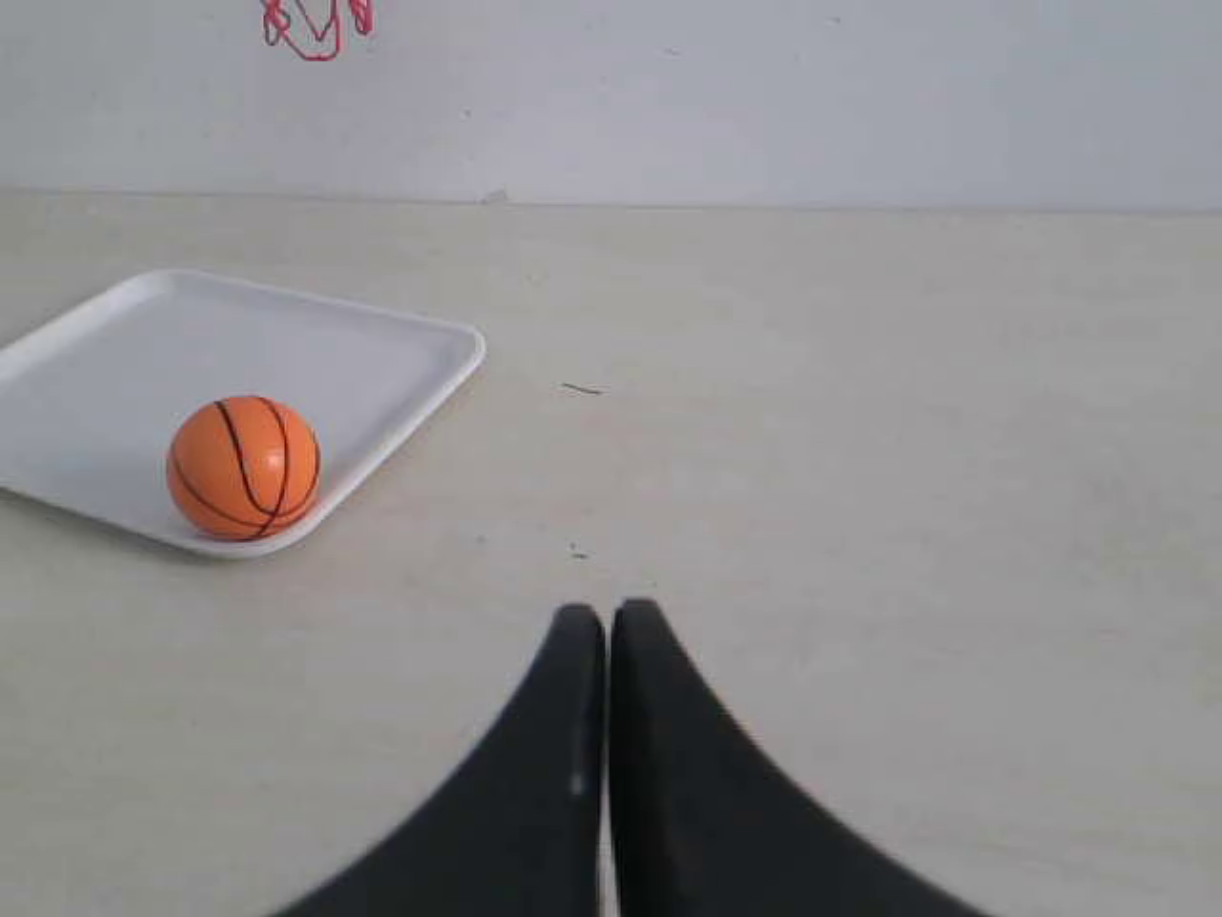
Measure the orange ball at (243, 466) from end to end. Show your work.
Actual size ≈ 5.8 cm
Endpoints: (243, 398), (243, 541)
Size in the image = 541 - 398 = 143 px
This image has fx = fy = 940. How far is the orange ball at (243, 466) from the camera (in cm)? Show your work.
Distance from the camera = focal length · actual size / size in the image = 940 · 5.8 / 143 = 38.1 cm
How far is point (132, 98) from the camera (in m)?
0.71
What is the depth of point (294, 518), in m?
0.40
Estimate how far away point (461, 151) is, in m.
0.68
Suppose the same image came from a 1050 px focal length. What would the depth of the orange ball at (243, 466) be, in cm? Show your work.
Distance from the camera = focal length · actual size / size in the image = 1050 · 5.8 / 143 = 42.6 cm
